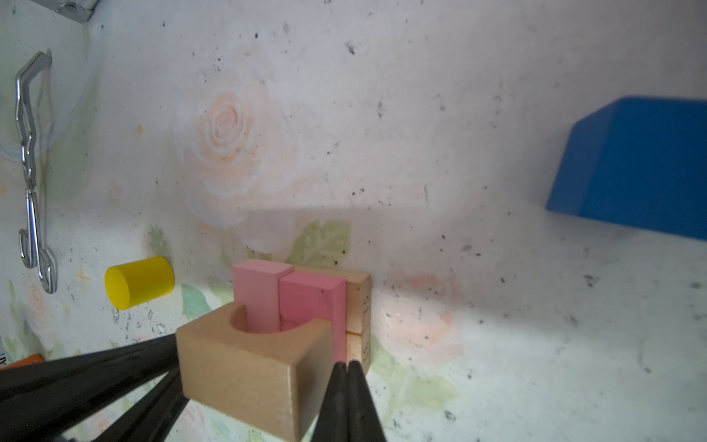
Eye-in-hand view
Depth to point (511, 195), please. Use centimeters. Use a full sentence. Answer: Point (511, 195) lies at roughly 10.0 centimeters from the camera.
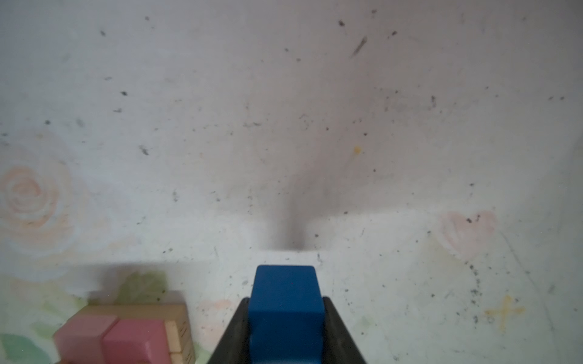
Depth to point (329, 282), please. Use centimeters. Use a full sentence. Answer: Point (329, 282) lies at roughly 14.0 centimeters from the camera.
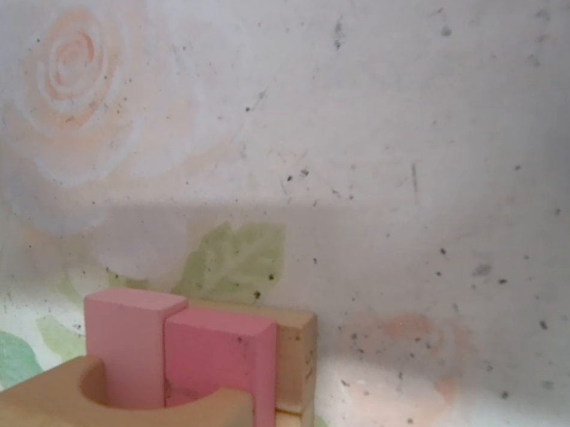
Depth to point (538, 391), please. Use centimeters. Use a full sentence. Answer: Point (538, 391) lies at roughly 10.5 centimeters from the camera.
